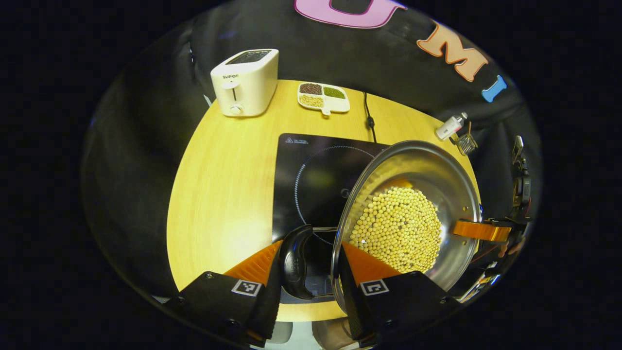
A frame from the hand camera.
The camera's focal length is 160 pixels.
Operator: Does the camera see the round yellow wooden table @ (218, 184) at a greater distance than the spot at pixel (265, 259)?
[A] Yes
[B] No
Robot: [A]
Operator: whats closer to the camera the black induction cooktop @ (311, 175) or the spot at pixel (341, 115)
[A] the black induction cooktop @ (311, 175)
[B] the spot at pixel (341, 115)
Robot: [A]
Operator: depth from camera for the spot at pixel (198, 248)
[A] 194 millimeters
[B] 399 millimeters
Robot: [A]
Operator: What's nearer the camera in this picture, the spot at pixel (307, 155) or the spot at pixel (323, 274)?
[A] the spot at pixel (323, 274)
[B] the spot at pixel (307, 155)
Robot: [A]
Operator: Distance, the round yellow wooden table @ (218, 184) to the black induction cooktop @ (311, 175)?
[A] 172 millimeters
[B] 248 millimeters
Robot: [A]
Operator: the spot at pixel (206, 176) further than 100 millimeters from cam
[A] No
[B] Yes
Robot: [B]
Operator: depth of the spot at pixel (253, 208)
[A] 247 millimeters
[B] 763 millimeters
[C] 434 millimeters
[D] 140 millimeters
Robot: [A]
Operator: What distance separates the spot at pixel (198, 248) from the spot at pixel (253, 208)?
[A] 282 millimeters
[B] 141 millimeters
[C] 564 millimeters
Robot: [B]
